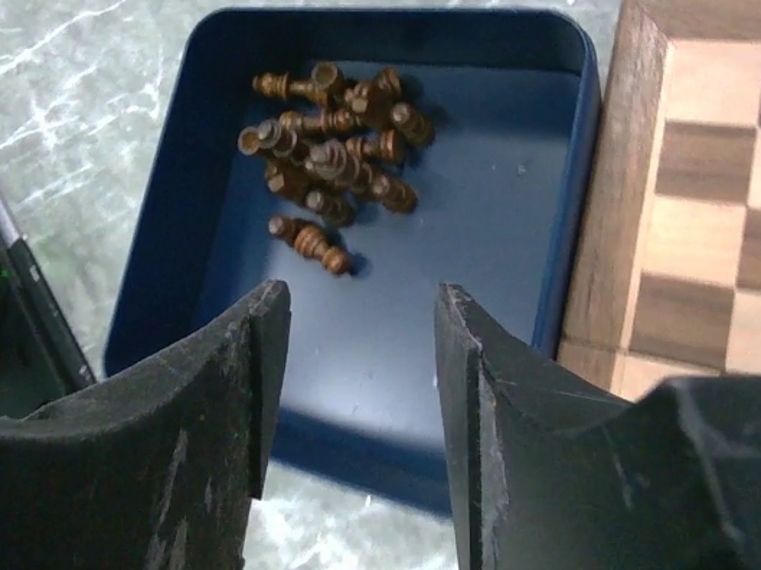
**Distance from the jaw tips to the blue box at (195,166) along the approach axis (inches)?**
5.4

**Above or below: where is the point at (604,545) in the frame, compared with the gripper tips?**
below

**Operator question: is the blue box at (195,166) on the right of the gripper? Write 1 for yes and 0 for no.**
0

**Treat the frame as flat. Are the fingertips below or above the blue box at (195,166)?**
below

